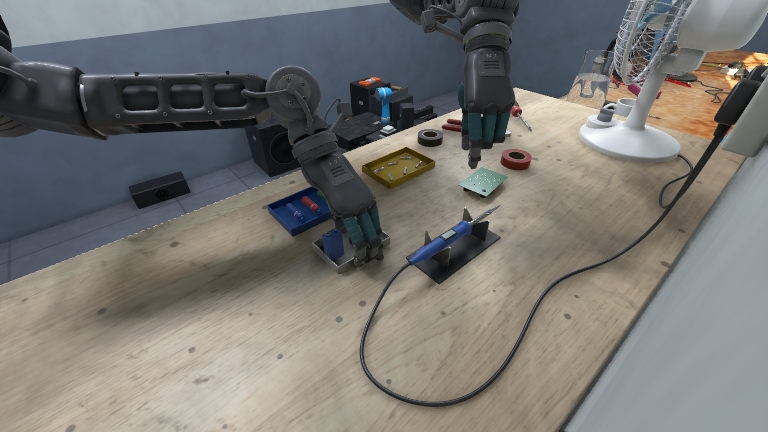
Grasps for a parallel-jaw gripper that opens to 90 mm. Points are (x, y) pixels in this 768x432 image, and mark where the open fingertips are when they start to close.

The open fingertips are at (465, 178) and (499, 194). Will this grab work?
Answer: Yes

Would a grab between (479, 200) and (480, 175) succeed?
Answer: No

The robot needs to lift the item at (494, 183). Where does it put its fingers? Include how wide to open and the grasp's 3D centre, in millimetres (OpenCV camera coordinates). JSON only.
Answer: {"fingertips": [[460, 179], [500, 195]], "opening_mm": 88, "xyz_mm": [189, -56, 672]}

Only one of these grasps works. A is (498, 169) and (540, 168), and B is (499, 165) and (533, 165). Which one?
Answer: B

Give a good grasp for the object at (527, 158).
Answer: [[496, 158], [534, 165]]

